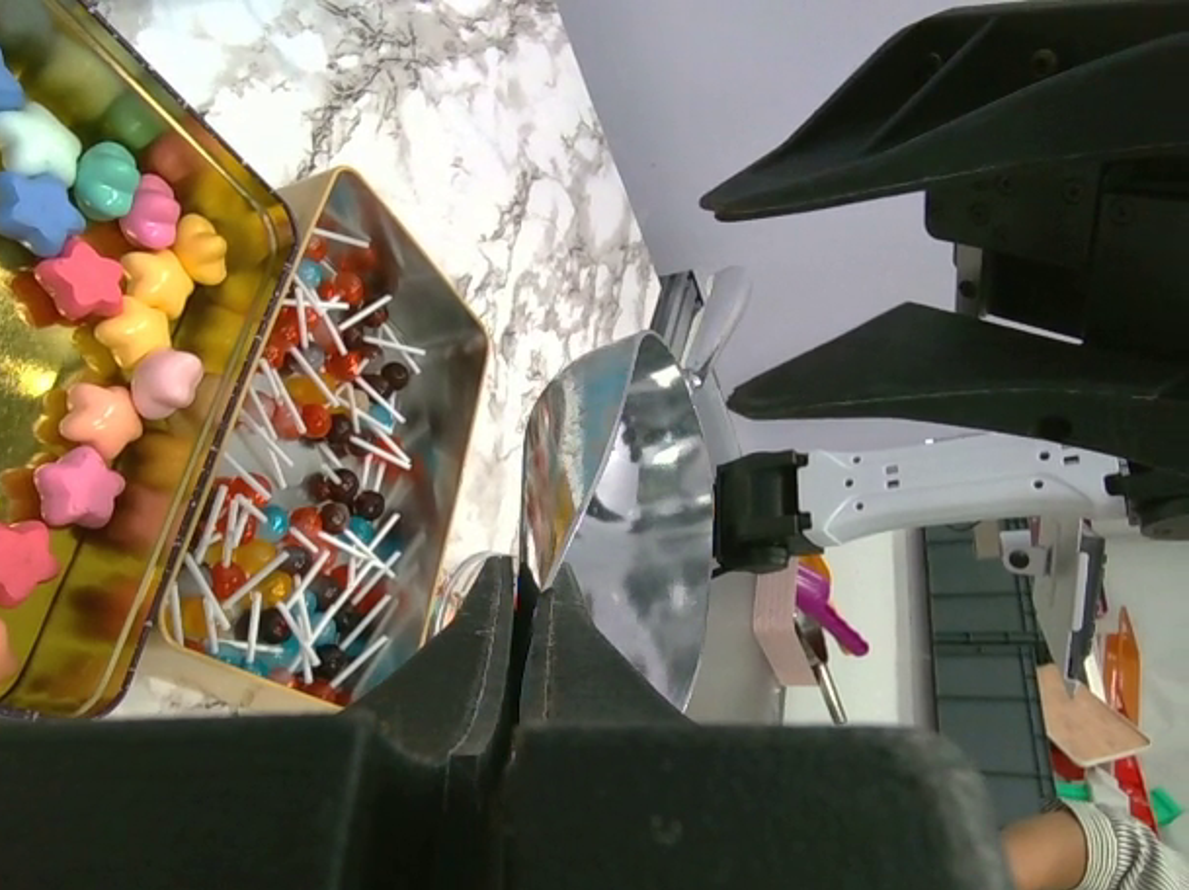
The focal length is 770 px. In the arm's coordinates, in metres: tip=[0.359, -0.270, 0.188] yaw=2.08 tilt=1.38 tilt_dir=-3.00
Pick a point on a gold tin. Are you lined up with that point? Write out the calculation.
Gold tin: at (77, 635)
Spot straight below the gripper: (136, 608)
Error right in the image ≈ -0.003 m
Error up in the image ≈ -0.007 m
Image right, in the arm's axes = (cos(yaw), sin(yaw)) = (cos(2.08), sin(2.08)) = (-0.487, 0.873)
Image up, in the arm's axes = (-sin(yaw), cos(yaw)) = (-0.873, -0.487)
Move = error right · image right + error up · image up = -0.003 · (-0.487, 0.873) + (-0.007) · (-0.873, -0.487) = (0.008, 0.001) m
Target = tip + move = (0.359, -0.270) + (0.008, 0.001) = (0.367, -0.269) m
Distance to move = √(0.008² + 0.001²) = 0.008 m
Lined up (within 0.02 m)? 0.008 < 0.02, so yes
